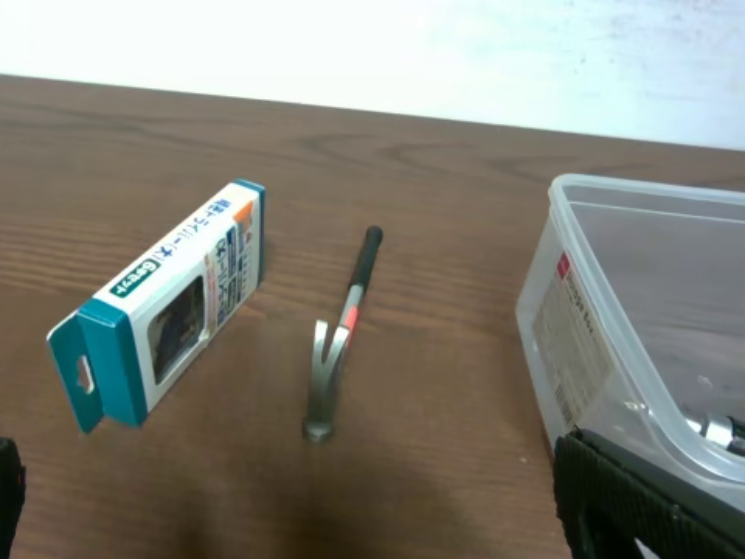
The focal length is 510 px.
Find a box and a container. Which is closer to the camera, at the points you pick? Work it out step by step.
Box: at (126, 343), depth ≈ 22.4 cm
Container: at (658, 309), depth ≈ 33.4 cm
Compare the depths: 22.4 < 33.4
Answer: box
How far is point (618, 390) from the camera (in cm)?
19.7
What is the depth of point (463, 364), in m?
0.311
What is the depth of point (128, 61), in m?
0.586
